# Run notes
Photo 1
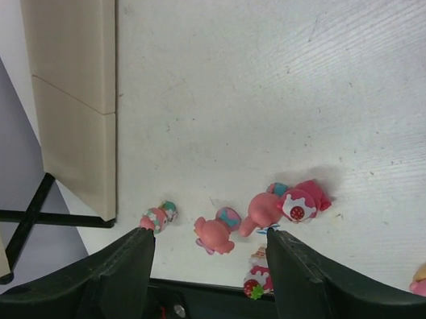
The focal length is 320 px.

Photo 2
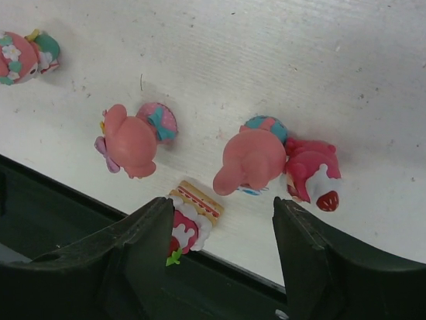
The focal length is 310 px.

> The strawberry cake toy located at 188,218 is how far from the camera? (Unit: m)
As far as I can tell, the strawberry cake toy located at 188,218 is 0.251 meters from the camera.
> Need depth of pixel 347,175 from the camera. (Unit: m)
Relative to the camera, pixel 347,175 sits at a depth of 0.225 meters.
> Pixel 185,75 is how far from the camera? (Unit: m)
Pixel 185,75 has a depth from the camera of 0.239 meters.
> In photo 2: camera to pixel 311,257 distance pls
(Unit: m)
Pixel 311,257 lies at roughly 0.087 meters from the camera.
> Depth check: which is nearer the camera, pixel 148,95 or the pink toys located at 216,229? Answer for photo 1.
Measured from the camera, the closer of pixel 148,95 and the pink toys located at 216,229 is the pink toys located at 216,229.
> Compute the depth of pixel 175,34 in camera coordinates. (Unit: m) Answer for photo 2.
The estimated depth of pixel 175,34 from the camera is 0.229 meters.
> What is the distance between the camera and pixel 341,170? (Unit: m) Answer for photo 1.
The camera is separated from pixel 341,170 by 0.324 meters.
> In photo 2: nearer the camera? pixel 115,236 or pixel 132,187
Out of pixel 115,236 and pixel 132,187, closest to the camera is pixel 115,236.
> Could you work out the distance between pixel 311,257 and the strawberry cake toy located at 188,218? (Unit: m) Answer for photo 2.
The vector from pixel 311,257 to the strawberry cake toy located at 188,218 has a length of 0.172 meters.
